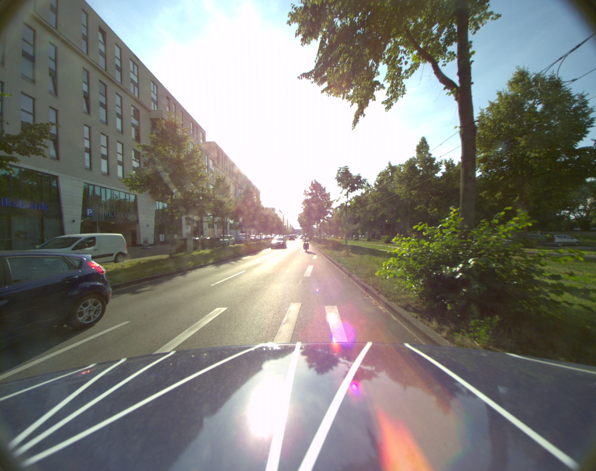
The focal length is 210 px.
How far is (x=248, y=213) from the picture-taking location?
32.6 m

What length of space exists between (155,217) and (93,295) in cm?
3321

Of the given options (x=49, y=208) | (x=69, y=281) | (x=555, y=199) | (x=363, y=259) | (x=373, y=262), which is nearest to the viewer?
(x=69, y=281)

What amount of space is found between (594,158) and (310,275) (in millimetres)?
16919

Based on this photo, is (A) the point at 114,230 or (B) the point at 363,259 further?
(A) the point at 114,230

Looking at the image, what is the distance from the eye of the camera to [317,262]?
12.9 metres

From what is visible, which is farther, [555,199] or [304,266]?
[555,199]

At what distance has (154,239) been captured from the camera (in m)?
31.5

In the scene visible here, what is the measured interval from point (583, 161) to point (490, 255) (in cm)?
1407

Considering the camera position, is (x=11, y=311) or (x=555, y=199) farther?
(x=555, y=199)

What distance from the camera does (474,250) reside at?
12.1ft

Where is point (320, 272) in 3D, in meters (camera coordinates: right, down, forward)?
(0.94, 1.58, 9.43)

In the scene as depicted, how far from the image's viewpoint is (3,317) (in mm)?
2758

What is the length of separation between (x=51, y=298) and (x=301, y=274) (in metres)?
7.24

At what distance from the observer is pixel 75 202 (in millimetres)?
20270

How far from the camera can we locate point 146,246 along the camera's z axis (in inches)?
1134

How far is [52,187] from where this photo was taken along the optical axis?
18.4 m

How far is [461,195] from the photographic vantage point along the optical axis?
3.88m

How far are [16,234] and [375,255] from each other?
2774cm

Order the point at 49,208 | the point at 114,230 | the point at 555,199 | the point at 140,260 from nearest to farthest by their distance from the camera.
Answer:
the point at 140,260
the point at 49,208
the point at 555,199
the point at 114,230

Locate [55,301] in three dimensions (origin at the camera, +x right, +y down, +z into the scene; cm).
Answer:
(-393, 102, 338)

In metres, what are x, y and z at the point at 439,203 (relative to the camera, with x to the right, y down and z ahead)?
(14.17, -3.47, 21.05)

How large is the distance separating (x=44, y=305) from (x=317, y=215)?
30.3 metres
